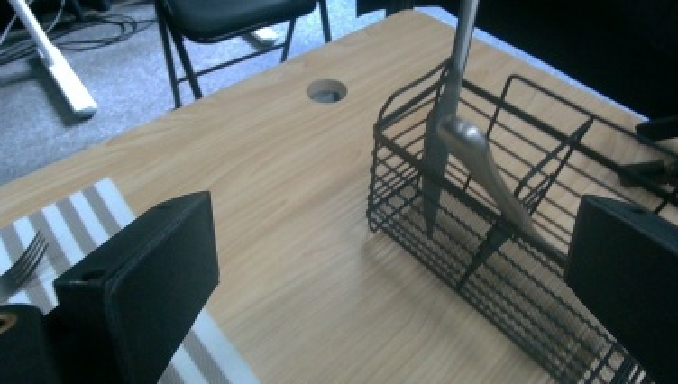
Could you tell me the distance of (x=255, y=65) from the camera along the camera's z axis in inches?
60.67

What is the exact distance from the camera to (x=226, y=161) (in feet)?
1.313

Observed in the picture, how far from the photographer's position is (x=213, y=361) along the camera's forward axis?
0.273 metres

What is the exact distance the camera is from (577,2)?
114.5 cm

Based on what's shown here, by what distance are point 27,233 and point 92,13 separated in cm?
191.4

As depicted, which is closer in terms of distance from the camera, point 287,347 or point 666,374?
point 666,374

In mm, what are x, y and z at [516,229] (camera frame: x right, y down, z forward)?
(90, 19, 194)

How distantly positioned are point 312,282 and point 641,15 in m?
1.235

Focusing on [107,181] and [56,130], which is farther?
[56,130]

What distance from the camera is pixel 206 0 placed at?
99.0 centimetres

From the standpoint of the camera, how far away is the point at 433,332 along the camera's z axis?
0.285 m

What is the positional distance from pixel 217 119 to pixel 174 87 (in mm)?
944

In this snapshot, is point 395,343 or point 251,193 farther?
point 251,193

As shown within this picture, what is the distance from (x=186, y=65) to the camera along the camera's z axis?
0.984m

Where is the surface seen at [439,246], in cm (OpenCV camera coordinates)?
(8.4, 4.5, 32.3)

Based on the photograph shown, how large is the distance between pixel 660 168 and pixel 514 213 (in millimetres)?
269

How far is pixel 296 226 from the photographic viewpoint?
347mm
